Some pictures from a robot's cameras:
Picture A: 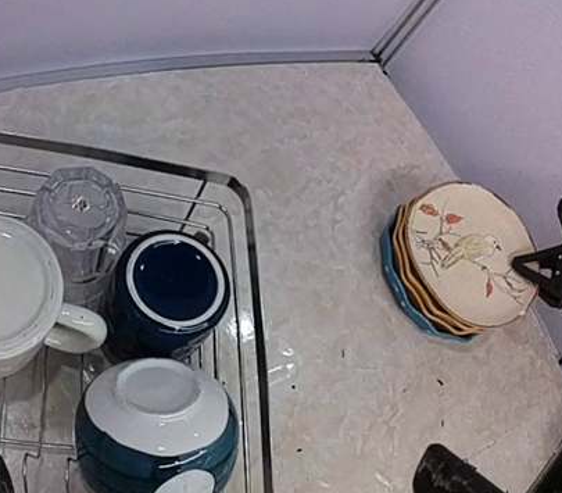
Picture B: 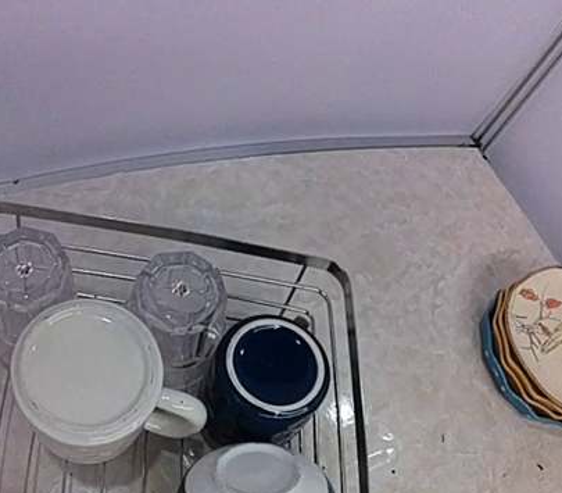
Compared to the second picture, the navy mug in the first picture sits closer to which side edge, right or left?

left

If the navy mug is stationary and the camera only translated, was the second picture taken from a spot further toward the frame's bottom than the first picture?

no

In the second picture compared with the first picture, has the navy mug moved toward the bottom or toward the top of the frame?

toward the bottom

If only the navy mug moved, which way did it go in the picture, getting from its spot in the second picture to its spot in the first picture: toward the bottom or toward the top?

toward the top

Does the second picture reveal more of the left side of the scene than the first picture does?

yes

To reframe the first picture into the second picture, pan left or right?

left

